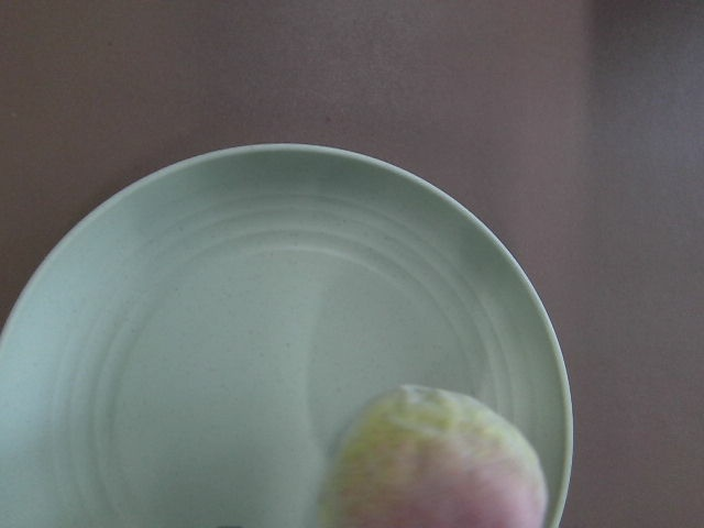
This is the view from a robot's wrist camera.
**Question:** Give me the depth of pixel (348, 446).
**Answer:** 207 mm

**Question:** Pick the nearer of pixel (240, 232) and pixel (407, 513).
**Answer:** pixel (407, 513)

**Question:** Along the viewing direction, how far away is pixel (29, 316)?
**Answer:** 192 mm

